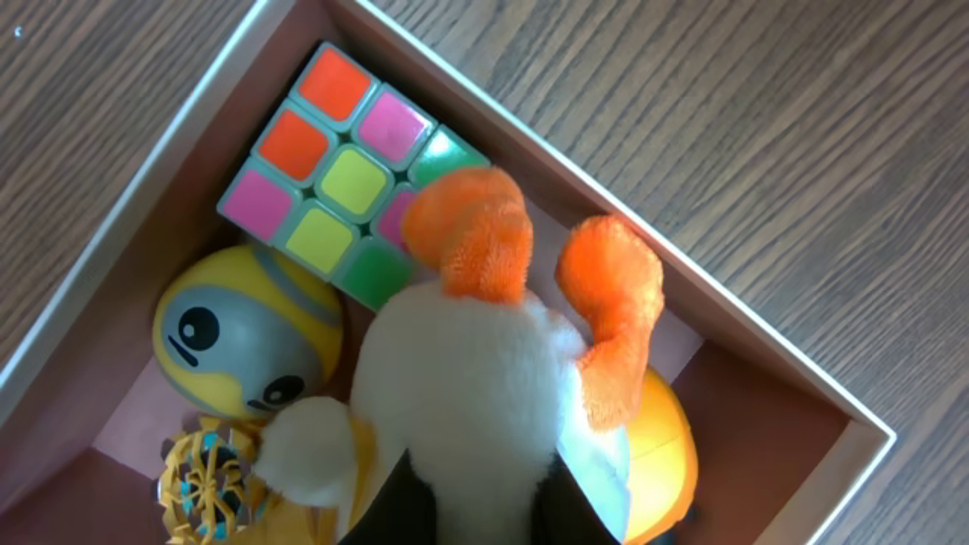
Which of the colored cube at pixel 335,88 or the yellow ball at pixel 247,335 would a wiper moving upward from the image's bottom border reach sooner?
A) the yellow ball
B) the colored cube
A
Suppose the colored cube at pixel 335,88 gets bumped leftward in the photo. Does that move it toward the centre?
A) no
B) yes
A
